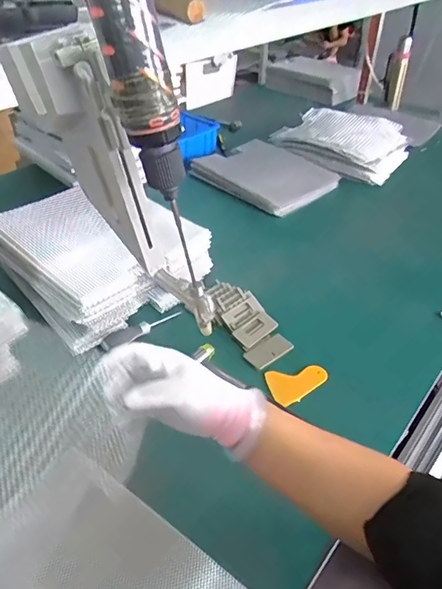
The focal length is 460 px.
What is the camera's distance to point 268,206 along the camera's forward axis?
1.142 meters

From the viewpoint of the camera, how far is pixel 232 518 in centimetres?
50.8

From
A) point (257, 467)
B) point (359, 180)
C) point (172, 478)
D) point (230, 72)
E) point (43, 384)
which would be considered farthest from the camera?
point (230, 72)

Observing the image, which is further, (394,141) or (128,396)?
(394,141)

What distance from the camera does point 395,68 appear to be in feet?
5.615

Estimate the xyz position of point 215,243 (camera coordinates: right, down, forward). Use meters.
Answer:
(-0.015, -0.152, 1.363)

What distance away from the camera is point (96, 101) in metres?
0.301

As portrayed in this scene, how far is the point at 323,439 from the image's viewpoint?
0.467m

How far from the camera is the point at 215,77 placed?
5.818ft

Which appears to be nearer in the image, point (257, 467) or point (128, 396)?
point (128, 396)

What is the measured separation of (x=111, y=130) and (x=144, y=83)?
2.35 inches

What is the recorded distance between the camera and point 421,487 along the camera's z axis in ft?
1.440

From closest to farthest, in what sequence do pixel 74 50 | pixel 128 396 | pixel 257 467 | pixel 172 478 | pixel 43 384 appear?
pixel 74 50, pixel 128 396, pixel 257 467, pixel 172 478, pixel 43 384

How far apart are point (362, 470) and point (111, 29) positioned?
425mm

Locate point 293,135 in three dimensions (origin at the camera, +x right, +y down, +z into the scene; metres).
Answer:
(0.214, -0.469, 1.359)

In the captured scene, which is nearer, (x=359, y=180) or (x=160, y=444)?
(x=160, y=444)

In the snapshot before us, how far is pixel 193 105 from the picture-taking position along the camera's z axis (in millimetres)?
1840

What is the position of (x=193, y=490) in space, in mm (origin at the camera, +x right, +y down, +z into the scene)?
(-32, 223, 516)

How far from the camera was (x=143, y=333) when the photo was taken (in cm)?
79.8

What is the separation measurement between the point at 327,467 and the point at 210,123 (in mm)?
1240

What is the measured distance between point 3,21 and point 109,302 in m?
0.387

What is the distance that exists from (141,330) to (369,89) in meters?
1.519

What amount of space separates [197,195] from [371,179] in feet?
1.612
